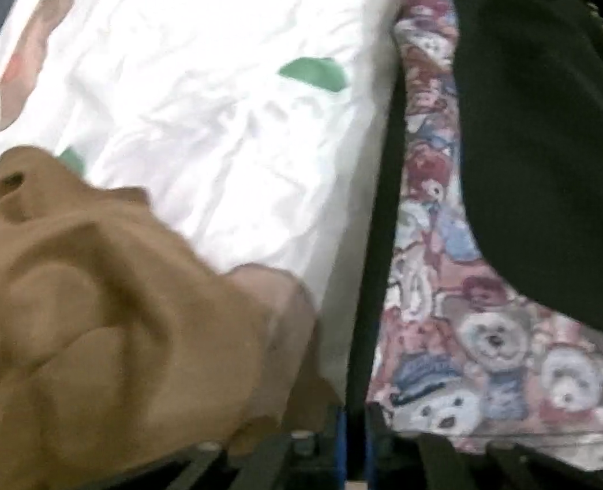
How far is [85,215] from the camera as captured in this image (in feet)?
0.585

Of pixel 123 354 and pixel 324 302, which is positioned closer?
pixel 123 354

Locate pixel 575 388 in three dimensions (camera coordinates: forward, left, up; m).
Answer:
(0.172, -0.138, -0.068)

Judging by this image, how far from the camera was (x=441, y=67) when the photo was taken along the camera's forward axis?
0.253 metres

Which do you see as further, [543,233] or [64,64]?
[64,64]

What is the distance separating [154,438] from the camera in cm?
15.0

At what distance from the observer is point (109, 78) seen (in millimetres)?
317

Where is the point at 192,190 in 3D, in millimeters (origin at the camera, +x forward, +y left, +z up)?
(250, 66, 34)

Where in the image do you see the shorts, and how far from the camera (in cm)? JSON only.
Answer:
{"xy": [585, 167], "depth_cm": 22.0}

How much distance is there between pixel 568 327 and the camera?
186mm

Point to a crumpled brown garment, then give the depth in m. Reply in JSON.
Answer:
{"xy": [83, 311], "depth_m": 0.173}

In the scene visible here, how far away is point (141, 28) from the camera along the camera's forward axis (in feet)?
1.074

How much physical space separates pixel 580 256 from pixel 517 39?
177 mm

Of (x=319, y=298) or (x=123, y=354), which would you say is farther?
(x=319, y=298)

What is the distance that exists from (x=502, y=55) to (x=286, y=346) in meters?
0.250

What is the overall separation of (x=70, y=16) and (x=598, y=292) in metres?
0.489

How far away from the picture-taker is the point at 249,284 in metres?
0.219

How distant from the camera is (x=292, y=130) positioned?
0.881 feet

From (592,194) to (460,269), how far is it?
0.346 ft
